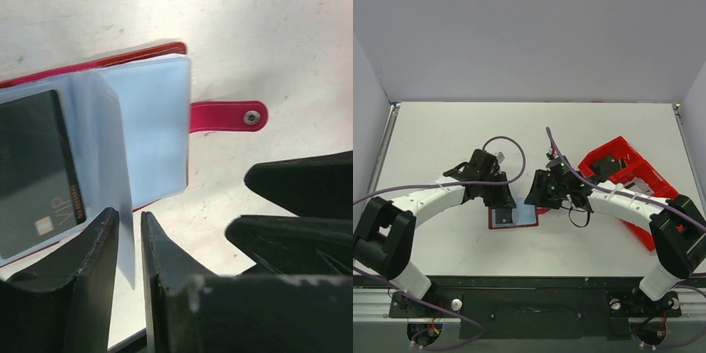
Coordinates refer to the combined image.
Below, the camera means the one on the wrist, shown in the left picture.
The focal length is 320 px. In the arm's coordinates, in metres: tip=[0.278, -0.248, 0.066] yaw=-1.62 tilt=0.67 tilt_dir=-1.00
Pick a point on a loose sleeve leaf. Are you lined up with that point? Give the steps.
Loose sleeve leaf: pixel (120, 184)
Going straight down, the gripper lands at: (102, 190)
Gap right in the image ≈ 0.005 m
Gap up in the image ≈ 0.008 m
Image right, in the arm's axes = (cos(yaw), sin(yaw)) = (cos(-1.62), sin(-1.62)) = (-0.049, -0.999)
Image up, in the arm's axes = (-sin(yaw), cos(yaw)) = (0.999, -0.049)
Move = gap right × image right + gap up × image up = 0.005 × (-0.049, -0.999) + 0.008 × (0.999, -0.049) = (0.008, -0.005) m
Goal = tip + move = (0.278, -0.248) + (0.008, -0.005) = (0.286, -0.253) m
Length of the move = √(0.008² + (-0.005)²) = 0.009 m
Lined up (within 0.02 m)? 0.009 < 0.02, so yes
